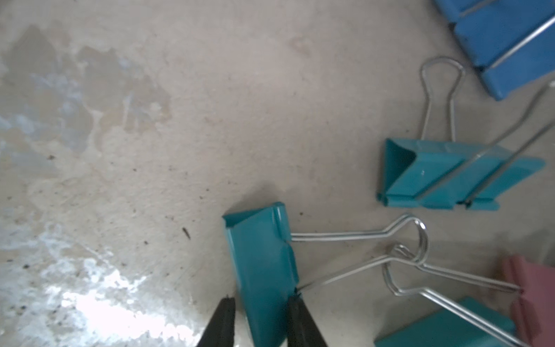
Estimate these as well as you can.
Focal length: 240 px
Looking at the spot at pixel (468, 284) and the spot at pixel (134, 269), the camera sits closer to the spot at pixel (134, 269).
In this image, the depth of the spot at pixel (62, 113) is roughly 0.08 m.
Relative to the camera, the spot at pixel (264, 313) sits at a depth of 0.09 m.
